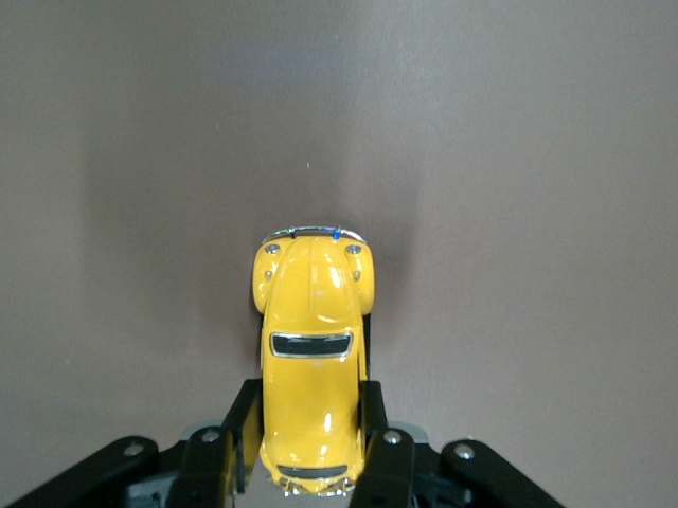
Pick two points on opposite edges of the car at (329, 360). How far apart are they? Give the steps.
Real size ≈ 3.8 cm
Edge pixels: (261, 360), (368, 360)
Size in pixels = 368 - 261 = 107 px
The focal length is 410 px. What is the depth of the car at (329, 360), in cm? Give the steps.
Depth = focal length · real size / size in pixels = 410 · 3.8 / 107 = 14.6 cm
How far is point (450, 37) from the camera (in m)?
0.17
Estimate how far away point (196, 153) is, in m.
0.17
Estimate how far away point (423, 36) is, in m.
0.17
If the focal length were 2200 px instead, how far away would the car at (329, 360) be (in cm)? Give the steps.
Depth = focal length · real size / size in pixels = 2200 · 3.8 / 107 = 78.1 cm
